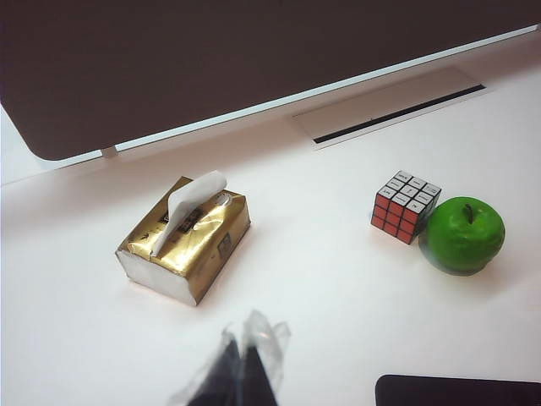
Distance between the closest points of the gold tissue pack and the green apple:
8.5 in
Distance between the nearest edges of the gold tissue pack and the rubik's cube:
6.3 in
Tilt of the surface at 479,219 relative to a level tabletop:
1 degree
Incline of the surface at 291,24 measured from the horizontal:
88 degrees
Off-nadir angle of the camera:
44 degrees
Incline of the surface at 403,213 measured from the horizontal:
87 degrees
